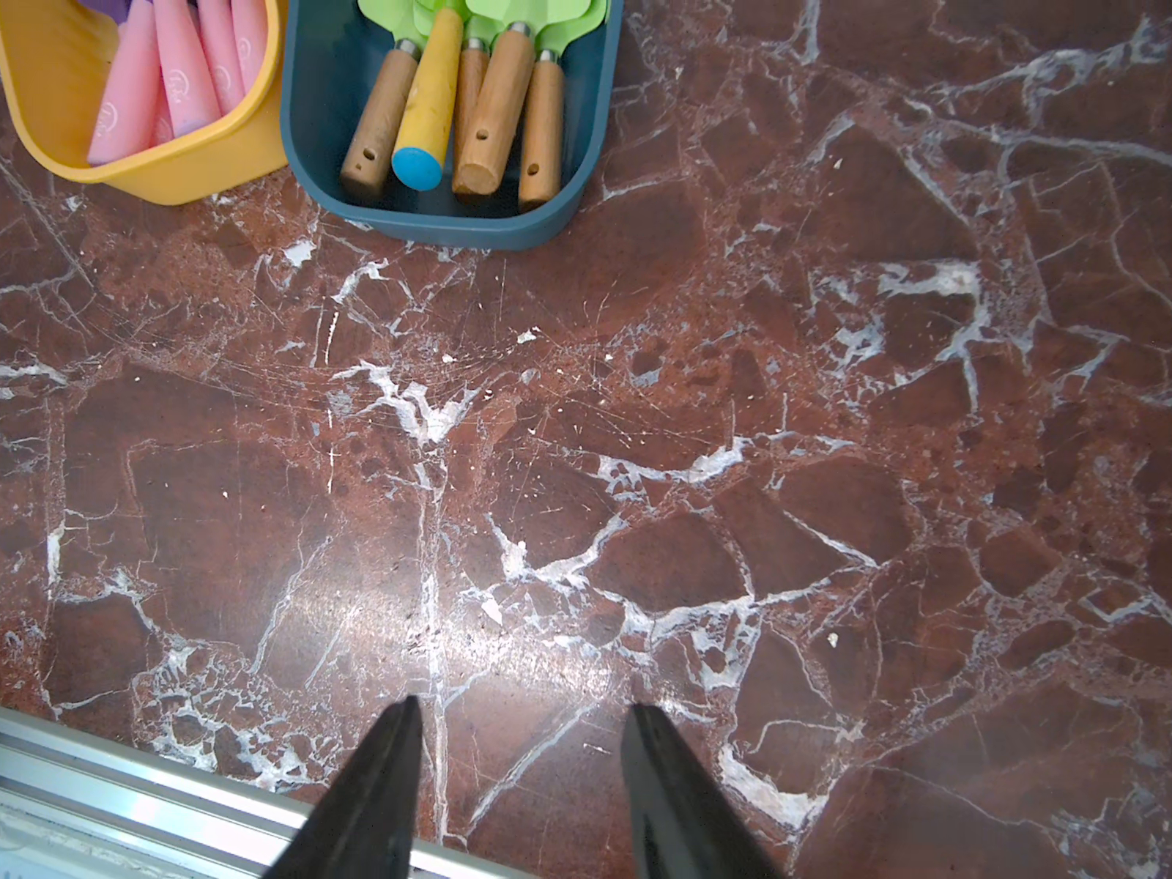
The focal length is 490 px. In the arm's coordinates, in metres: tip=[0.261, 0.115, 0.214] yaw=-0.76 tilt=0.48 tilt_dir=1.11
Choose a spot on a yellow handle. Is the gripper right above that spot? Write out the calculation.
Yellow handle: at (425, 126)
Spot straight below the gripper: (572, 528)
Offset right in the picture ~ -0.073 m
Offset up in the picture ~ 0.197 m
Picture right, in the arm's axes = (cos(yaw), sin(yaw)) = (cos(-0.76), sin(-0.76)) = (0.725, -0.689)
Picture up, in the arm's axes = (-sin(yaw), cos(yaw)) = (0.689, 0.725)
Move = offset right * picture right + offset up * picture up = -0.073 * (0.725, -0.689) + 0.197 * (0.689, 0.725) = (0.083, 0.193) m
New position = tip + move = (0.261, 0.115) + (0.083, 0.193) = (0.344, 0.308) m
Length of the move = sqrt(0.083**2 + 0.193**2) = 0.210 m
Lined up (within 0.02 m)? 0.210 >= 0.02, so no
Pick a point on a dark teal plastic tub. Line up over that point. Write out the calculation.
Dark teal plastic tub: at (338, 44)
Spot straight below the gripper: (572, 528)
Offset right in the picture ~ -0.133 m
Offset up in the picture ~ 0.259 m
Picture right, in the arm's axes = (cos(yaw), sin(yaw)) = (cos(-0.76), sin(-0.76)) = (0.725, -0.689)
Picture up, in the arm's axes = (-sin(yaw), cos(yaw)) = (0.689, 0.725)
Move = offset right * picture right + offset up * picture up = -0.133 * (0.725, -0.689) + 0.259 * (0.689, 0.725) = (0.082, 0.279) m
New position = tip + move = (0.261, 0.115) + (0.082, 0.279) = (0.343, 0.394) m
Length of the move = sqrt(0.082**2 + 0.279**2) = 0.291 m
Already lined up (within 0.02 m)? 0.291 >= 0.02, so no
